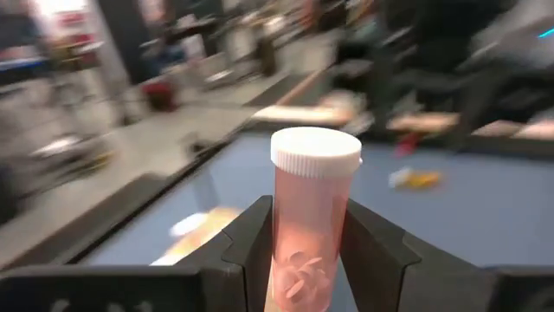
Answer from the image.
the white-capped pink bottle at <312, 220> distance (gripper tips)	2 centimetres
